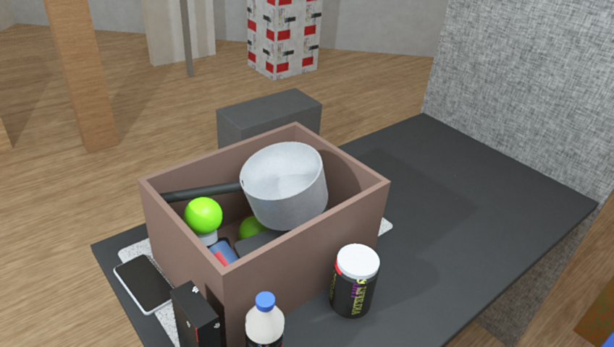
For the pot at (274, 181) versus the bottle at (264, 323), the deeper object is the pot.
From where the picture was taken, the phone at (145, 283) is about 88.3 centimeters away.
Out of the jar at (354, 280) and the point at (128, 332), closest to the camera is the jar at (354, 280).
The camera is separated from the point at (183, 137) by 274.5 centimeters.
The distance separating the point at (183, 137) and the bottle at (264, 323) is roughly 224.4 centimeters.
Seen from the camera, of the point at (373, 272) and the point at (300, 186) the further one is the point at (300, 186).
